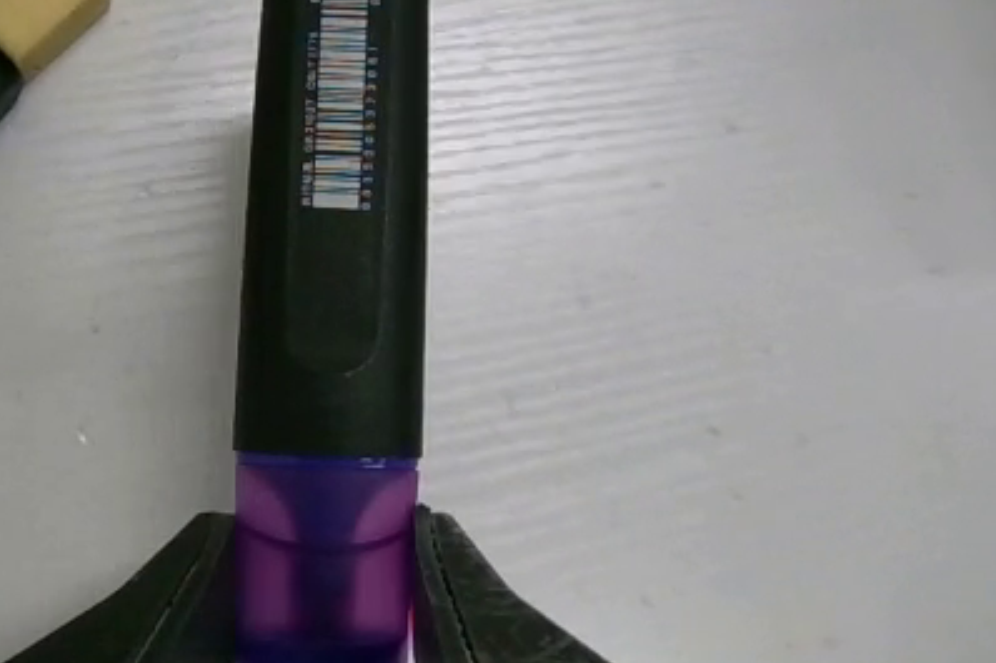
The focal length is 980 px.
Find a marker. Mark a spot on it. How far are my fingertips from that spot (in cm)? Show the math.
Where the fingertips would meet: at (323, 531), depth ≈ 14.9 cm
Marker: at (336, 221), depth ≈ 13.6 cm
Ahead = object depth - fingertip depth = 13.6 - 14.9 = -1.3 cm
Right of the fingertips ≈ 0.2 cm
Down from the fingertips ≈ -4.4 cm
Distance = √(ahead² + right² + down²) = √((-1.3)² + 0.2² + (-4.4)²) = 4.6 cm
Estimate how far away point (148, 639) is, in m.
0.095
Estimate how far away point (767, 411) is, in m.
0.206
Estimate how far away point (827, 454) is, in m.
0.209
